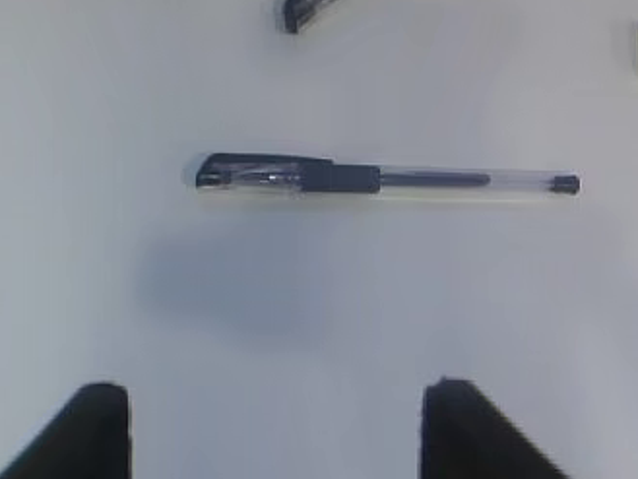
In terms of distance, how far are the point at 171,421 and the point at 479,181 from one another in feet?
0.483

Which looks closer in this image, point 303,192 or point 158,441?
point 158,441

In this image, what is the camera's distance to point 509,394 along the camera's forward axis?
35.5cm

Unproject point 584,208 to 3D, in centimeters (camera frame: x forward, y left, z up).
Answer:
(38.1, -10.4, 1.2)

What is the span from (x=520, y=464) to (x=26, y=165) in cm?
25.0

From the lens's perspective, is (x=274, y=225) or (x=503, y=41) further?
(x=503, y=41)

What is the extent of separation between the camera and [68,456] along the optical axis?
0.315ft

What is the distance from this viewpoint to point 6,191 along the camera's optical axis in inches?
12.19

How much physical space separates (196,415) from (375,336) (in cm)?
7.0

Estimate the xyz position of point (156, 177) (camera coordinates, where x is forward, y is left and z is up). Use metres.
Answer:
(0.327, 0.056, 0.021)

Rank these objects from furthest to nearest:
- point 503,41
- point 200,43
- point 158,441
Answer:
1. point 503,41
2. point 200,43
3. point 158,441

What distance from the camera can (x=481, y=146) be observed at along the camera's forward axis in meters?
0.372

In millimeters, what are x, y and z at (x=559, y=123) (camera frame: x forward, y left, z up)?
(385, -95, 46)

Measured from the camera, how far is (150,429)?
31.1 cm

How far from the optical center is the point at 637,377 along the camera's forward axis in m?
0.374

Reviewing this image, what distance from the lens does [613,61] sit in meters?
0.400

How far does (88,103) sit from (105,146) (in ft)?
0.053

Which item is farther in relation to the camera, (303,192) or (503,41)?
(503,41)

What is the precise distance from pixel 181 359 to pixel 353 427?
0.212ft

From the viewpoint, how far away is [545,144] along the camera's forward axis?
0.381m

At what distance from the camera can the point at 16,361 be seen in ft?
0.987

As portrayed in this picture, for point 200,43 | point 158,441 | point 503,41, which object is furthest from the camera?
point 503,41

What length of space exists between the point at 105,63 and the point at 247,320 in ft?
0.338
